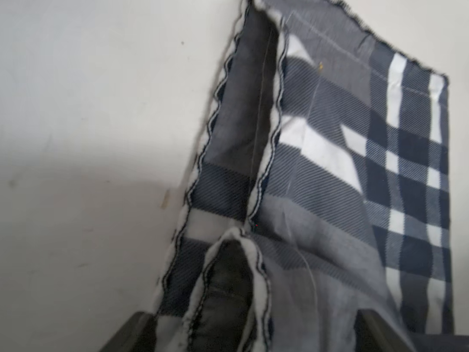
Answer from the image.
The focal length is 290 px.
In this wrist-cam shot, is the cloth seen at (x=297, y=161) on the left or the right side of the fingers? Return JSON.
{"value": "right"}
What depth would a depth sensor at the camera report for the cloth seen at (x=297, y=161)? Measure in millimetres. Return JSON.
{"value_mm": 146}
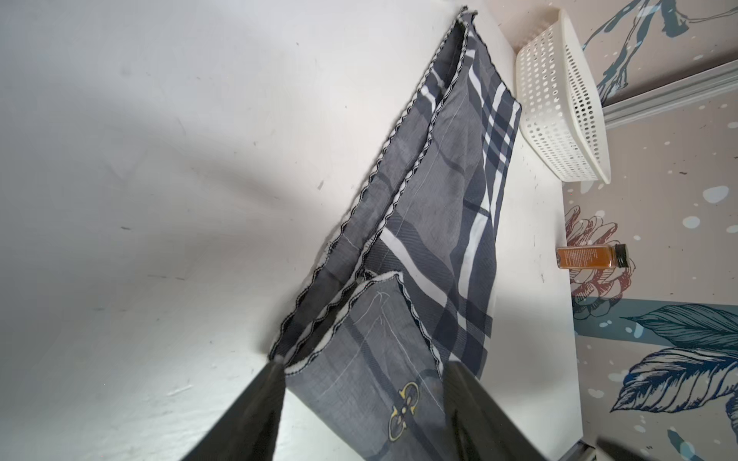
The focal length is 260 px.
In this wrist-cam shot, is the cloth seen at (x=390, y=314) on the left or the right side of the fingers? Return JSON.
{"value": "right"}
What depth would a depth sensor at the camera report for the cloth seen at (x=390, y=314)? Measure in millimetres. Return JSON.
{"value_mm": 202}
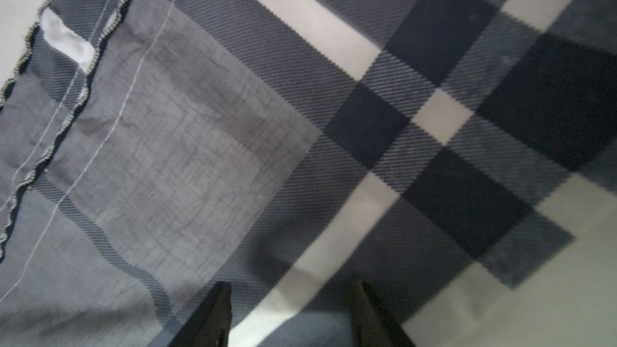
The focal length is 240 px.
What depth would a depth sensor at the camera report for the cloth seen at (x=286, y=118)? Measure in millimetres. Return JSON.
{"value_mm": 95}
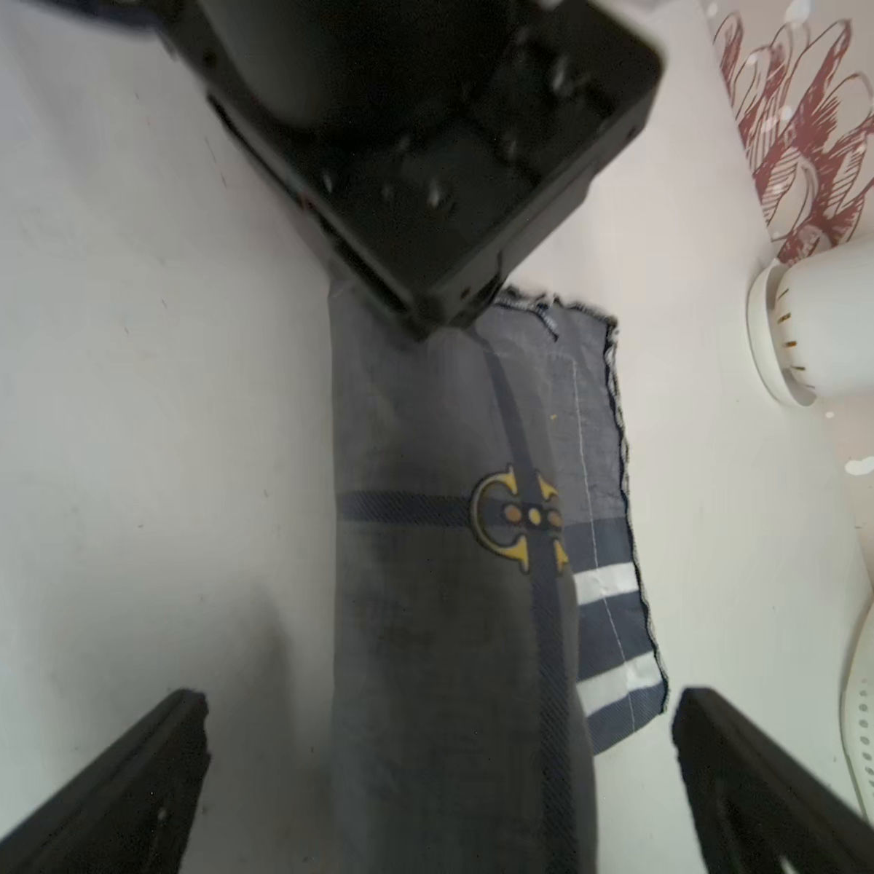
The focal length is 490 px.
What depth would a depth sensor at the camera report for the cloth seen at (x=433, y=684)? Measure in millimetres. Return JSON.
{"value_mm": 120}
